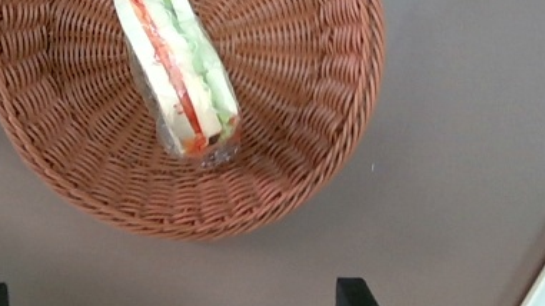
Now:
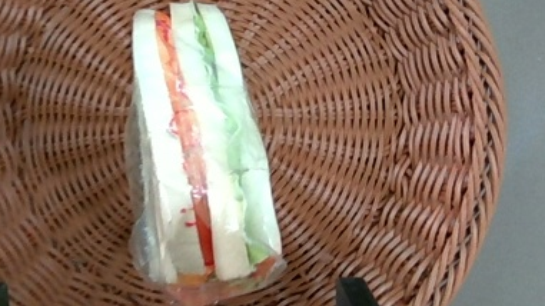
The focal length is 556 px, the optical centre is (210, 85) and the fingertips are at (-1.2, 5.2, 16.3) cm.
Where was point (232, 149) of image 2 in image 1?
[195, 61]
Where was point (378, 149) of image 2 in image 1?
[306, 26]
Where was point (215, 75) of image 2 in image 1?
[174, 16]
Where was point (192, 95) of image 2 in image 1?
[163, 34]
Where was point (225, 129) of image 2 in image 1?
[188, 50]
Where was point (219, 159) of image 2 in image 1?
[189, 69]
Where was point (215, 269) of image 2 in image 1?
[202, 133]
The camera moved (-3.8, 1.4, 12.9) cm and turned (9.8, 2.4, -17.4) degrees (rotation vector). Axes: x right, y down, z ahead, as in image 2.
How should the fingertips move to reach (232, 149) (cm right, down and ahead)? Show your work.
In image 1: (195, 61)
Lens distortion: small
Without the rotation = (195, 61) rotated by (-9.8, -2.4, 17.4) degrees = (165, 148)
Shift in x = 165 - 232 = -67 px
Pixels from centre = 165 - 210 = -45 px
Depth = (focal length * move right - pixels from centre * move ahead) / shift = (556 * (-3.8) - (-45) * 12.9) / (-67) = (-2112.8 - (-580.5)) / (-67) = -1532.3 / (-67) = 22.9 cm
Right of the camera = (x - centre x) * depth / focal length = (232 - 210) * 22.9 / 556 = 0.9 cm
Down from the camera = (y - centre y) * depth / focal length = (149 - 85) * 22.9 / 556 = 2.6 cm
Offset = (right, down, depth) - fingertips = (0.9, 2.6, 22.9) - (-1.2, 5.2, 16.3) = (2.1, -2.6, 6.6) cm
If I closed now, would that point be between the fingertips? no
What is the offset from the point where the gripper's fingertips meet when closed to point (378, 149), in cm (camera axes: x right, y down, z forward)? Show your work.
In image 1: (306, 26)
Lens distortion: small
Without the rotation = (306, 26) rotated by (-9.8, -2.4, 17.4) degrees = (281, 148)
Shift in x = 281 - 378 = -97 px
Pixels from centre = 281 - 210 = 71 px
Depth = (focal length * move right - pixels from centre * move ahead) / shift = (556 * (-3.8) - 71 * 12.9) / (-97) = (-2112.8 - 915.9) / (-97) = -3028.7 / (-97) = 31.2 cm
Right of the camera = (x - centre x) * depth / focal length = (378 - 210) * 31.2 / 556 = 9.4 cm
Down from the camera = (y - centre y) * depth / focal length = (149 - 85) * 31.2 / 556 = 3.6 cm
Offset = (right, down, depth) - fingertips = (9.4, 3.6, 31.2) - (-1.2, 5.2, 16.3) = (10.6, -1.6, 14.9) cm
If I closed now, would that point be between the fingertips? no
